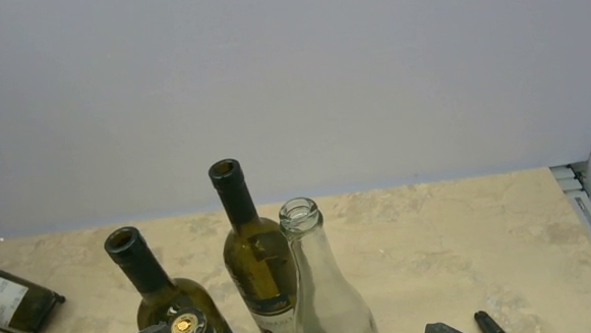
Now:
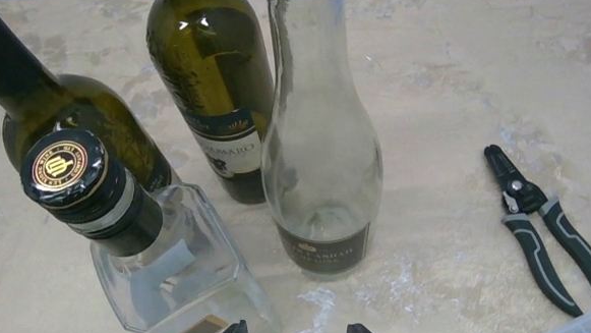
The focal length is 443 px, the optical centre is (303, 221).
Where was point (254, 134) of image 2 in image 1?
[291, 311]
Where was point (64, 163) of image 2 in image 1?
[186, 324]
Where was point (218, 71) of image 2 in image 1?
[267, 269]
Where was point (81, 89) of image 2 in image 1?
[185, 286]
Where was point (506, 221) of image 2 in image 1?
out of view
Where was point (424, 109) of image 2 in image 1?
[425, 286]
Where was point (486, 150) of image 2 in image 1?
[476, 315]
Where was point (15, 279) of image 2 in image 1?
out of view
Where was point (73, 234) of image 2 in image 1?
out of view
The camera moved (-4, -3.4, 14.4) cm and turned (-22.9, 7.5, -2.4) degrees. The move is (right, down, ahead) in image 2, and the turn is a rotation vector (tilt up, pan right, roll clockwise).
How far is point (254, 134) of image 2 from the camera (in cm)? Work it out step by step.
Same point in image 1: (291, 311)
Lens distortion: small
Corrected for the turn = (291, 311) rotated by (22.9, -7.5, 2.4) degrees = (232, 129)
Shift in x = 232 - 254 = -22 px
Pixels from centre = 232 - 303 = -71 px
Depth = (focal length * move right - pixels from centre * move ahead) / shift = (443 * (-4) - (-71) * 14.4) / (-22) = (-1772 - (-1022.4)) / (-22) = -749.6 / (-22) = 34.1 cm
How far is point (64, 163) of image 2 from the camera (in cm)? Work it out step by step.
Same point in image 1: (186, 324)
Lens distortion: small
Corrected for the turn = (186, 324) rotated by (22.9, -7.5, 2.4) degrees = (122, 138)
Shift in x = 122 - 64 = 58 px
Pixels from centre = 122 - 303 = -181 px
Depth = (focal length * move right - pixels from centre * move ahead) / shift = (443 * (-4) - (-181) * 14.4) / 58 = (-1772 - (-2606.4)) / 58 = 834.4 / 58 = 14.4 cm
